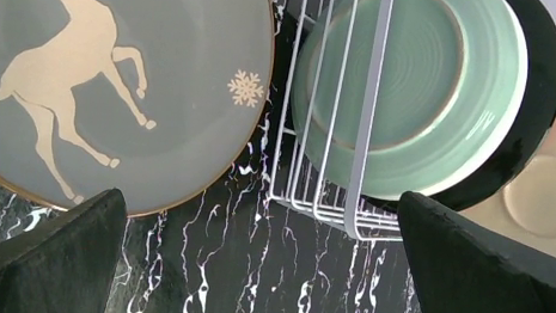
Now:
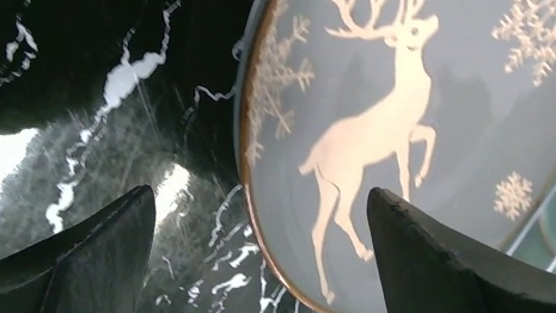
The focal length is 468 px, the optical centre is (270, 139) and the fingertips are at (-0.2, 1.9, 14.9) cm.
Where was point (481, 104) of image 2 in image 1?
[173, 19]
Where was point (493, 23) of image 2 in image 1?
out of view
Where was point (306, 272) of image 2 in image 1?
[41, 182]
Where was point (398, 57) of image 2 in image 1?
out of view
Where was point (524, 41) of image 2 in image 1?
out of view
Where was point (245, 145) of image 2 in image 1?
out of view
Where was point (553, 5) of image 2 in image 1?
out of view
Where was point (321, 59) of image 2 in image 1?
out of view
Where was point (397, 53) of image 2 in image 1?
out of view
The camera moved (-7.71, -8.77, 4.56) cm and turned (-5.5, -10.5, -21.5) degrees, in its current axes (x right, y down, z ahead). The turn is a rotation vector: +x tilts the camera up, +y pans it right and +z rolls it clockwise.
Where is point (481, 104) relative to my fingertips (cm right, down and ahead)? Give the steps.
Same point in image 1: (173, 19)
Lens distortion: small
Corrected for the turn = (173, 19) rotated by (5.5, 10.5, 21.5) degrees = (316, -40)
Disparity in x = 316 − 481 = -165 px
Pixels from centre = 316 − 270 = 46 px
Depth = (focal length × move right − pixels from centre × move ahead) / disparity = (468 × (-7.71) − 46 × 4.56) / (-165) = (-3608.28 − 209.76) / (-165) = -3818.04 / (-165) = 23.1 cm
Right of the camera = (x − centre x) × depth / focal length = (481 − 270) × 23.1 / 468 = 10.4 cm
Down from the camera = (y − centre y) × depth / focal length = (104 − 139) × 23.1 / 468 = -1.7 cm
Offset = (right, down, depth) − fingertips = (10.4, -1.7, 23.1) − (-0.2, 1.9, 14.9) = (10.6, -3.6, 8.2) cm
Is that point where the fingertips would close? no
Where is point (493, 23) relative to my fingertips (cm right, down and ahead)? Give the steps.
Same point in image 1: out of view, so can't triangulate
Estimated depth ≈ 21.3 cm
Right of the camera = (x − centre x) × depth / focal length = (493 − 270) × 21.3 / 468 = 10.1 cm
Down from the camera = (y − centre y) × depth / focal length = (23 − 139) × 21.3 / 468 = -5.3 cm
Offset = (right, down, depth) − fingertips = (10.1, -5.3, 21.3) − (-0.2, 1.9, 14.9) = (10.3, -7.2, 6.4) cm
Is that point where the fingertips would close? no
